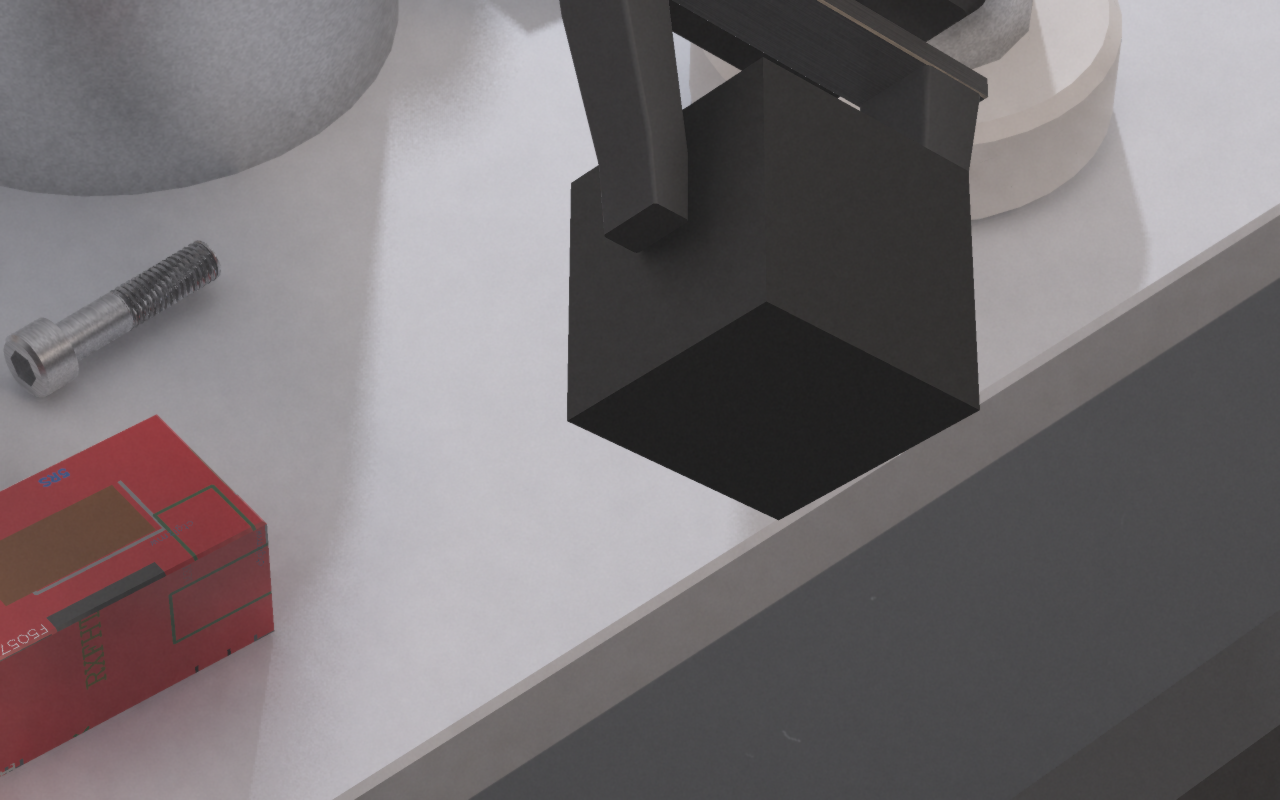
> What's the camera depth reading for the cube at (780,300) in inches? Digits only.
30
> Camera-to-bolt at (104,320) range in inches? Digits only.
42
> What's the range from the camera to the surface at (954,214) in inches? Digits only.
32
> How far is the cube at (780,300) to the bolt at (104,320) in inches? Digits only.
13
> Can you tell how far the surface at (73,264) is from the camera in inches? Digits only.
43
> What depth would a depth sensor at the camera report for the surface at (181,255) in inches? Digits only.
42
> Find the depth of the surface at (1219,688). Answer in inches. Digits only.
30
> how far away is the surface at (717,69) from the surface at (954,214)
Answer in inches. Digits only.
12
